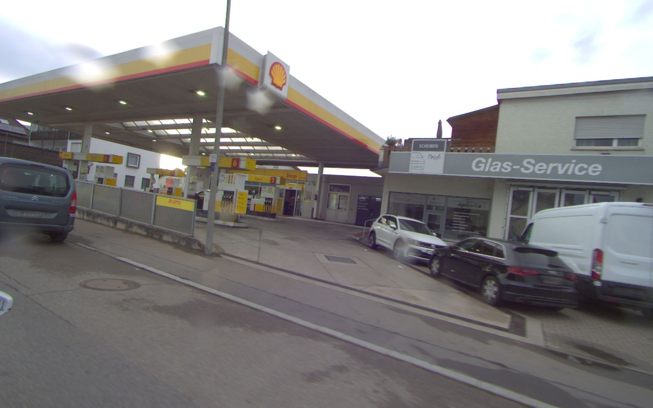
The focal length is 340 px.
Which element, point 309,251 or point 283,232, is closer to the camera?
point 309,251

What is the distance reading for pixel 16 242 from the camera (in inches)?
294

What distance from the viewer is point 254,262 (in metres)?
8.54

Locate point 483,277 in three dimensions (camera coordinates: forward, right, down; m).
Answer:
(7.94, 3.67, 1.46)

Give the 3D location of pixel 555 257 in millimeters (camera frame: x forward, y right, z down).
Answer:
(7446, 5048, 944)

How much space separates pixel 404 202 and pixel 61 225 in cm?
1389

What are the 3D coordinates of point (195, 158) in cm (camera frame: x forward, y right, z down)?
(1587, -625, -246)

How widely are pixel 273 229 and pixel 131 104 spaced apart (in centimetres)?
887

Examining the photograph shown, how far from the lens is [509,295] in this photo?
22.7 feet

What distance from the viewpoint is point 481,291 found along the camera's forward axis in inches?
310

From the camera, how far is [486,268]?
765 cm

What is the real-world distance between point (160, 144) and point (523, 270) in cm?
2871

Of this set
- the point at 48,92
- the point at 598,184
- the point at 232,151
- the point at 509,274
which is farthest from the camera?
the point at 232,151

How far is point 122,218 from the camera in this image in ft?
37.1

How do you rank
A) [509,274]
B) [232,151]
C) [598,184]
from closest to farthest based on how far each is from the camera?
1. [509,274]
2. [598,184]
3. [232,151]

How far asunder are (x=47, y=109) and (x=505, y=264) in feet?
80.5

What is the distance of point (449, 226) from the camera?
18.4 meters

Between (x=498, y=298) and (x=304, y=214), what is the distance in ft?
69.7

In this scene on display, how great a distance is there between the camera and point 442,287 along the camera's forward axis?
8.73 meters

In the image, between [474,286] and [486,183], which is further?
[486,183]

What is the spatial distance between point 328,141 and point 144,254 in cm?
1275

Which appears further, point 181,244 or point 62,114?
point 62,114

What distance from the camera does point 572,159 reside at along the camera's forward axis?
12.1 metres
